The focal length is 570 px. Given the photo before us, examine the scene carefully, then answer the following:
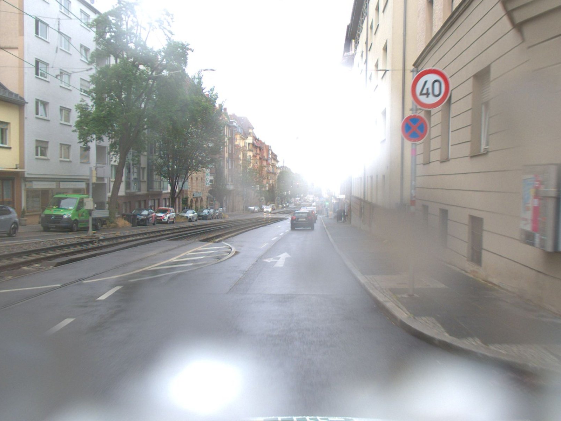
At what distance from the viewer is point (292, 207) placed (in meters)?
42.6

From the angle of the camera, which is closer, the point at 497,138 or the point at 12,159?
the point at 497,138

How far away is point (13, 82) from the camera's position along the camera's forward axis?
123 ft

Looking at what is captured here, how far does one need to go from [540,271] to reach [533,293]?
41 cm

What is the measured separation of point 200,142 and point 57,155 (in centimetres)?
1982

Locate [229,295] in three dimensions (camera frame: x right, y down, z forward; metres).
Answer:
(-0.84, 1.34, 9.31)

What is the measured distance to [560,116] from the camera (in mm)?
7544

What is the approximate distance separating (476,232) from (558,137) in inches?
173

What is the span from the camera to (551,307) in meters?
7.43

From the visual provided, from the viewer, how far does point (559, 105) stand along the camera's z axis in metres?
7.57

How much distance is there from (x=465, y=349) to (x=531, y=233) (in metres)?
2.50

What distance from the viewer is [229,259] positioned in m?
16.1

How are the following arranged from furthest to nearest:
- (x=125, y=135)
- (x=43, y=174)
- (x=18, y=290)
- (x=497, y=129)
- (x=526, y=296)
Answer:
1. (x=125, y=135)
2. (x=43, y=174)
3. (x=497, y=129)
4. (x=18, y=290)
5. (x=526, y=296)

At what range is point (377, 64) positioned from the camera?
8.47 metres

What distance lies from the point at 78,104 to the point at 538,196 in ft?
119

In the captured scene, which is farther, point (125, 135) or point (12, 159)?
point (125, 135)

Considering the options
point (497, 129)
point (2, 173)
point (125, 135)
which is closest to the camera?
point (497, 129)

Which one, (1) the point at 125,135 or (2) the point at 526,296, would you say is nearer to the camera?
(2) the point at 526,296

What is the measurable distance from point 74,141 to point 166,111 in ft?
29.4

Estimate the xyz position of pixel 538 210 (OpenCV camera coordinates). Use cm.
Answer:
(336, 0, 739)

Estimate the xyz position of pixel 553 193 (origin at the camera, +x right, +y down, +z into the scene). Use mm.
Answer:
(3316, -198, 6884)

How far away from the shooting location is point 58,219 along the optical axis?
34.4 metres

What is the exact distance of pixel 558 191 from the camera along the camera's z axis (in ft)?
22.5
